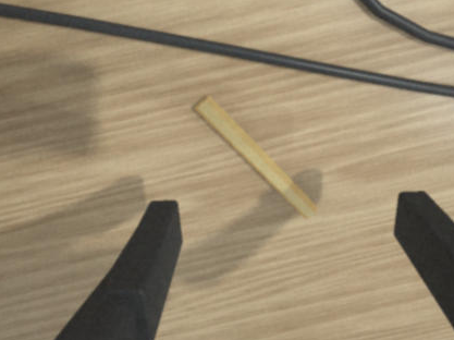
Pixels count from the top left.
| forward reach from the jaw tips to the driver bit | 1.4 inches |
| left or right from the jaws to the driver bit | left |
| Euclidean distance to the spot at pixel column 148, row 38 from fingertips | 3.2 inches |
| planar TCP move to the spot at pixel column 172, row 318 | left: 2.1 inches; down: 3.5 inches |
